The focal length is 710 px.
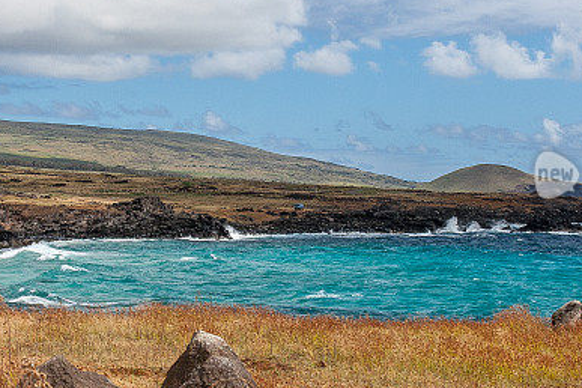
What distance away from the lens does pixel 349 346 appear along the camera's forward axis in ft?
51.1

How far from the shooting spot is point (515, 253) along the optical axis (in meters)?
62.7

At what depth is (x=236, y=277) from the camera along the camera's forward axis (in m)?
41.7

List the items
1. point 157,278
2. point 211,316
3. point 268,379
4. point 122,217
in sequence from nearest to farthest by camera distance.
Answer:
point 268,379 < point 211,316 < point 157,278 < point 122,217

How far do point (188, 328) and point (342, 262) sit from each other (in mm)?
34965

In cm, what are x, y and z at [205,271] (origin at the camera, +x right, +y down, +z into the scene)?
(-538, 486, 4423)

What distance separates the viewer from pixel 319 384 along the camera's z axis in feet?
38.3

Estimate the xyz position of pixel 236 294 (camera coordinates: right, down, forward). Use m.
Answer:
(-2.69, 4.95, 35.00)

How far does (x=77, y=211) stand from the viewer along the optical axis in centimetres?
7227

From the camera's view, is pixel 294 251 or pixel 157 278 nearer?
pixel 157 278

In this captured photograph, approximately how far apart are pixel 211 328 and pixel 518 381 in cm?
757

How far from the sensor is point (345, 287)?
126 ft

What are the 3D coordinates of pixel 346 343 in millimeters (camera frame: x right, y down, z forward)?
(1224, 3328, 15864)

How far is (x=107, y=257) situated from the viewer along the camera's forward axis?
50.7 metres

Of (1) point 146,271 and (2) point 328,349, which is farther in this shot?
(1) point 146,271

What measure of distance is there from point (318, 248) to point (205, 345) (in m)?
52.6

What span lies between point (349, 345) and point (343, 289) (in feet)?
73.0

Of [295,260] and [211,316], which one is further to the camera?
[295,260]

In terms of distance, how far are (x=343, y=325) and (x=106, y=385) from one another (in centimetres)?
967

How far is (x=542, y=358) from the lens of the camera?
14.6 meters

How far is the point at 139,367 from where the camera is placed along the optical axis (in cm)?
1325

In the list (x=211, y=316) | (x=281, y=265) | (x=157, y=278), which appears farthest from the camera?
(x=281, y=265)

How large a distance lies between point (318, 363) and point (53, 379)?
21.4 feet
